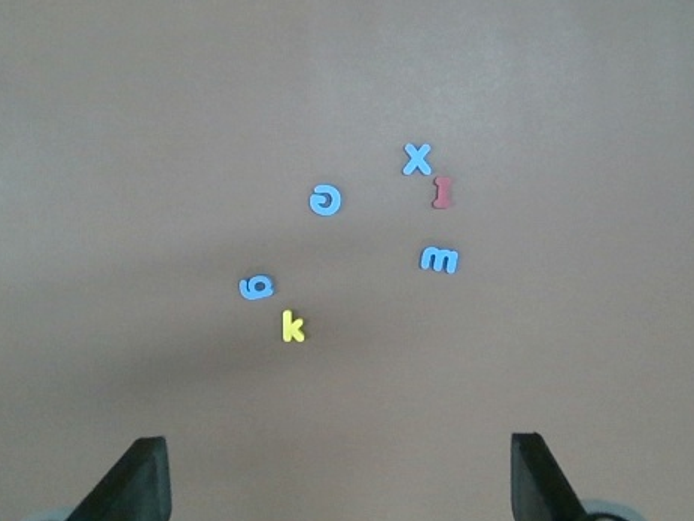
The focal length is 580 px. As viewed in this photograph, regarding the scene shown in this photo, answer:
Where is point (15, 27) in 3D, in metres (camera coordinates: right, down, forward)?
(-0.331, -0.233, 0.586)

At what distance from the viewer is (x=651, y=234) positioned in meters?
0.605

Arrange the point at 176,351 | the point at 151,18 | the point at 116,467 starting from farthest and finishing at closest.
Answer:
the point at 176,351 → the point at 151,18 → the point at 116,467

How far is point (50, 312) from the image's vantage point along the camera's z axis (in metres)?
0.633

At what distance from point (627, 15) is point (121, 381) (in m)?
0.656

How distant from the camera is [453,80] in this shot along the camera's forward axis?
1.915ft

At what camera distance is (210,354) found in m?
0.637

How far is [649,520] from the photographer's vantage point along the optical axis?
659 mm

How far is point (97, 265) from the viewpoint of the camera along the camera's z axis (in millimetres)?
624

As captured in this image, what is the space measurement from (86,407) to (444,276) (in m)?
0.411

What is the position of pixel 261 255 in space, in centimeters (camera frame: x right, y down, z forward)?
(-8.9, -0.6, 61.8)

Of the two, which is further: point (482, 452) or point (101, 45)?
point (482, 452)

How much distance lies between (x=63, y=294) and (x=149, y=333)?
0.098m

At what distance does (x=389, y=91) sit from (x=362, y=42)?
0.055 meters

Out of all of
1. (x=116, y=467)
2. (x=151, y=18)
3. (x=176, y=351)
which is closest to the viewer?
(x=116, y=467)

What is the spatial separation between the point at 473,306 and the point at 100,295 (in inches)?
15.57

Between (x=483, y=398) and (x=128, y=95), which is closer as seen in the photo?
(x=128, y=95)

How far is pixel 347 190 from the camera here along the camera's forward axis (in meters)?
0.605

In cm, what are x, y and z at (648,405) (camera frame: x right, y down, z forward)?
(33.5, 16.2, 63.6)

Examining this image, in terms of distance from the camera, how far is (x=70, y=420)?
65.3 centimetres

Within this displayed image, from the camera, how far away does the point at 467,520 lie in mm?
663

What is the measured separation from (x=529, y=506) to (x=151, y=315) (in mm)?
551

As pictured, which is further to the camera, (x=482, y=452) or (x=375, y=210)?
(x=482, y=452)
